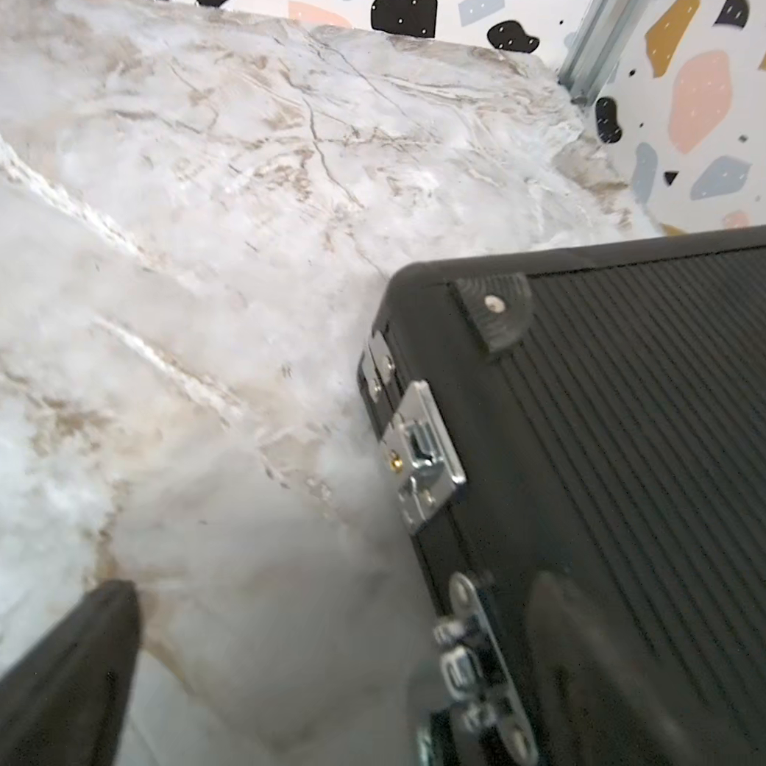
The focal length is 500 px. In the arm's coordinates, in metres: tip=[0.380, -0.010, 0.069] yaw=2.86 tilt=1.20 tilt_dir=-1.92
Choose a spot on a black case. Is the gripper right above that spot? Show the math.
Black case: pixel (748, 519)
Spot straight below the gripper: (308, 662)
Error right in the picture ≈ 0.093 m
Error up in the picture ≈ 0.019 m
Picture right, in the arm's axes = (cos(yaw), sin(yaw)) = (cos(2.86), sin(2.86)) = (-0.961, 0.278)
Picture up, in the arm's axes = (-sin(yaw), cos(yaw)) = (-0.278, -0.961)
Move = error right * picture right + error up * picture up = 0.093 * (-0.961, 0.278) + 0.019 * (-0.278, -0.961) = (-0.095, 0.008) m
Goal = tip + move = (0.380, -0.010) + (-0.095, 0.008) = (0.285, -0.002) m
Distance to move = sqrt((-0.095)^2 + 0.008^2) = 0.095 m
Lined up (within 0.02 m)? 0.095 >= 0.02, so no
